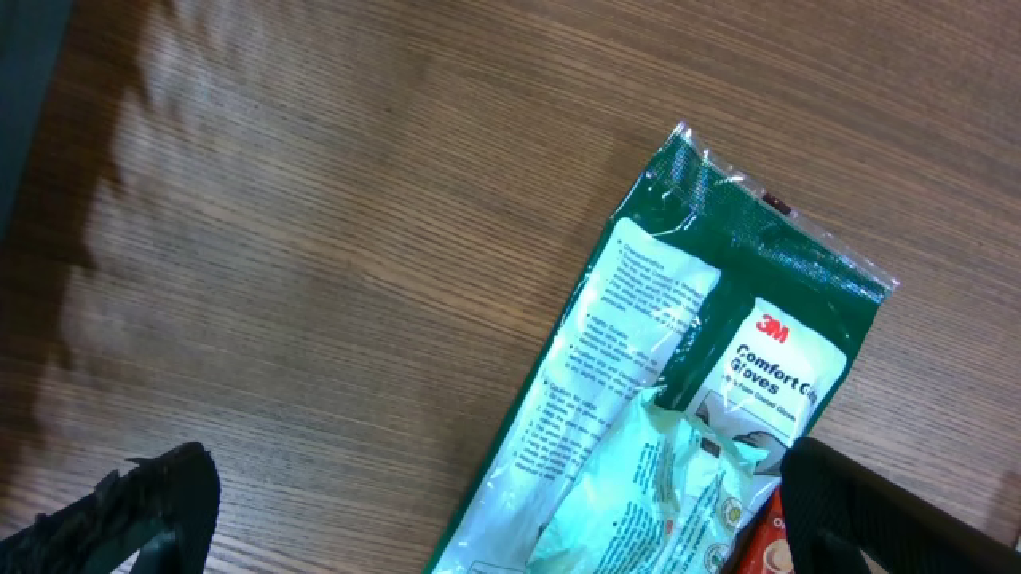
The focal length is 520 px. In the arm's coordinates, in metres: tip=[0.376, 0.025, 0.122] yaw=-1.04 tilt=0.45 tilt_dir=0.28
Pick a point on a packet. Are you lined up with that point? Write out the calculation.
Packet: pixel (650, 511)
Spot straight below the gripper: (471, 357)
Gap right in the image ≈ 0.068 m
Gap up in the image ≈ -0.055 m
Image right, in the arm's axes = (cos(yaw), sin(yaw)) = (cos(-1.04), sin(-1.04)) = (0.506, -0.862)
Image up, in the arm's axes = (-sin(yaw), cos(yaw)) = (0.862, 0.506)
Move = gap right * image right + gap up * image up = 0.068 * (0.506, -0.862) + (-0.055) * (0.862, 0.506) = (-0.013, -0.086) m
New position = tip + move = (0.376, 0.025) + (-0.013, -0.086) = (0.363, -0.061) m
Length of the move = sqrt((-0.013)^2 + (-0.086)^2) = 0.087 m
Lined up (within 0.02 m)? 0.087 >= 0.02, so no
